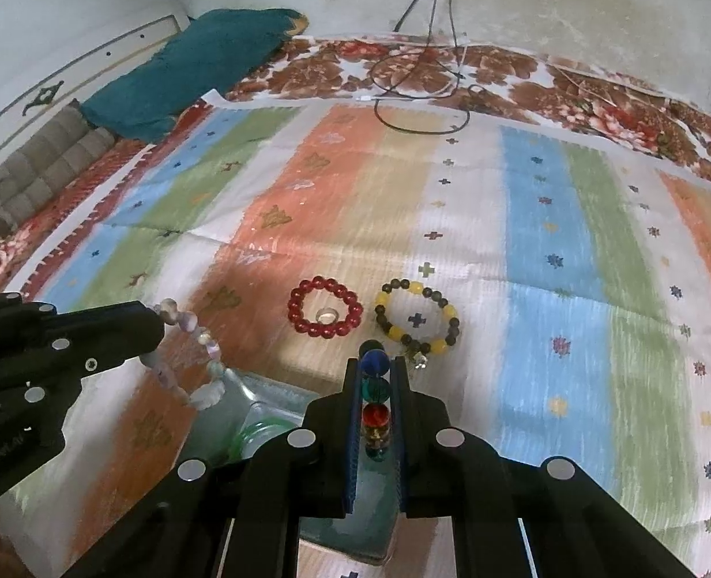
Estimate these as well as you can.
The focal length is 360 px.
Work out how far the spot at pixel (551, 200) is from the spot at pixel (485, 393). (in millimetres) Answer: 303
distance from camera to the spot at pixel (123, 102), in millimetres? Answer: 631
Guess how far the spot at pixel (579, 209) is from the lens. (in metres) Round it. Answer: 0.41
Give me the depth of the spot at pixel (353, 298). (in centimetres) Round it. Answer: 34
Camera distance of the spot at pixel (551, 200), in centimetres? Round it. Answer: 42
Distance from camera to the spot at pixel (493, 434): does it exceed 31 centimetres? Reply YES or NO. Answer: NO.
